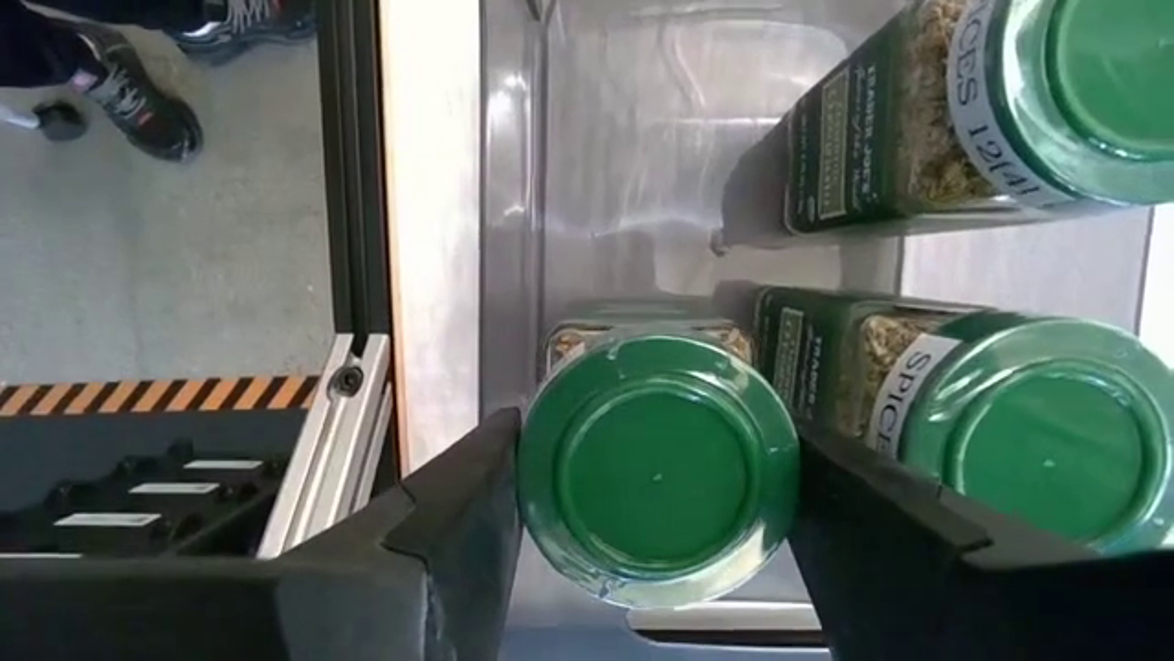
depth reading for the green cap - 9 centimetres.
estimated depth of the green round-capped spice jar - 9 centimetres.
object width the green cap - 4 centimetres.
